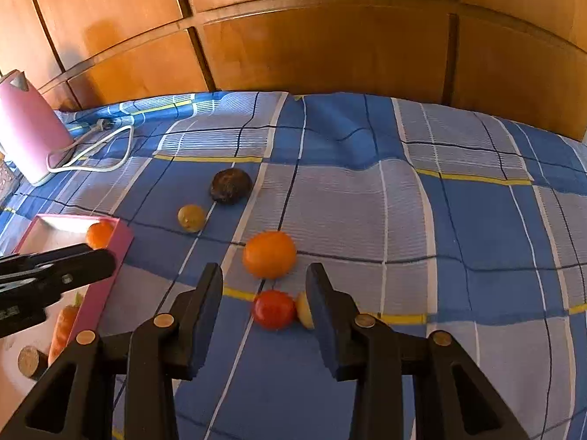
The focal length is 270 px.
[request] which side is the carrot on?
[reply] left
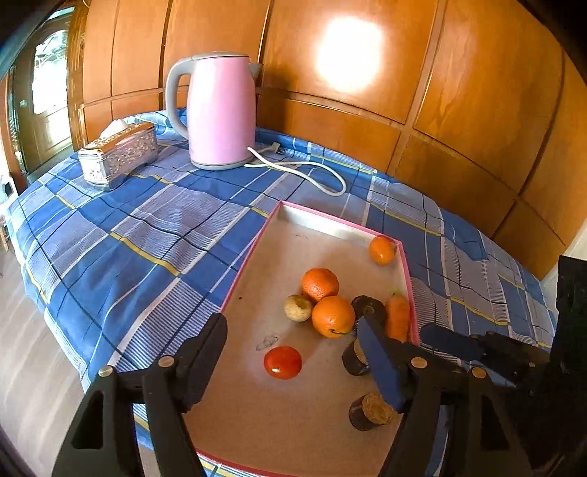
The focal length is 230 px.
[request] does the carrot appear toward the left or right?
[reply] right
